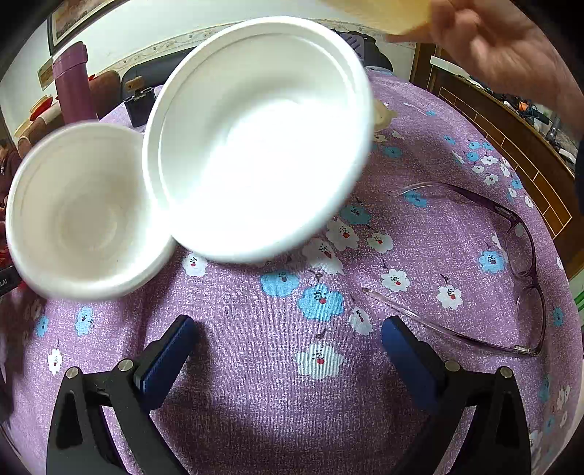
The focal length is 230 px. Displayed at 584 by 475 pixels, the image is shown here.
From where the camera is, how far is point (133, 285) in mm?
101

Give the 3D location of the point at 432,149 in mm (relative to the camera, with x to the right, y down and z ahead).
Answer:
(187, -133, 224)

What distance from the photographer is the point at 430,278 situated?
134 mm

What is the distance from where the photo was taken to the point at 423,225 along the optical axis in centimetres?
16.0

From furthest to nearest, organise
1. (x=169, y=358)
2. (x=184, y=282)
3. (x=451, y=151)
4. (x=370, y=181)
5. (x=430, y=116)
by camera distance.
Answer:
(x=430, y=116) → (x=451, y=151) → (x=370, y=181) → (x=184, y=282) → (x=169, y=358)

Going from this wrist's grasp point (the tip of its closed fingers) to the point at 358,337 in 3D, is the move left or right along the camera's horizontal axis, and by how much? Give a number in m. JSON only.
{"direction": "right", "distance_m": 0.038}

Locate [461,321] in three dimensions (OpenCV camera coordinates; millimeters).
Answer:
(116, 46, 112)

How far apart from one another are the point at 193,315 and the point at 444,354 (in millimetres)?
154

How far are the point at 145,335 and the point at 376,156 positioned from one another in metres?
0.260

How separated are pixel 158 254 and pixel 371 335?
13.2 cm

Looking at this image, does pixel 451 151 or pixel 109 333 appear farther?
pixel 451 151

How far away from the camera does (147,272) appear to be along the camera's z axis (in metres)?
0.110

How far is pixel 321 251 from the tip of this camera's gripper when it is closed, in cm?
4.5

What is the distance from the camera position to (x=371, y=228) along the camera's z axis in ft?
0.521

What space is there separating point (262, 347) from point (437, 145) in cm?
31.6

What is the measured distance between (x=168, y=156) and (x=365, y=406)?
0.633 ft

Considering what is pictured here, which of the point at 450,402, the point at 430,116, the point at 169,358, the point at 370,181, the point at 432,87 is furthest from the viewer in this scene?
the point at 432,87

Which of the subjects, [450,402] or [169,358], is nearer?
[450,402]

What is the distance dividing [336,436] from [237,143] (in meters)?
0.186

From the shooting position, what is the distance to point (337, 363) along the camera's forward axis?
106 mm

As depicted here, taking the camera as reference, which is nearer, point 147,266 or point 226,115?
point 147,266

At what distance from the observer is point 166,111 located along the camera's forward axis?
119 mm

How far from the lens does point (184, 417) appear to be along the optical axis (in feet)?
0.286

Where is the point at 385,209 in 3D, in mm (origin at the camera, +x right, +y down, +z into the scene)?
(80, -35, 170)

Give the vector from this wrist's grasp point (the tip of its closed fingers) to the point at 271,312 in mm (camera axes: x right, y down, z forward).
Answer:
(-11, -3, -7)

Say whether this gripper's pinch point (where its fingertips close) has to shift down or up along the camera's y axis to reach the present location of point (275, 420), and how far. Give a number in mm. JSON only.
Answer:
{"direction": "down", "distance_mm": 49}

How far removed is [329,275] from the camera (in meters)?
0.134
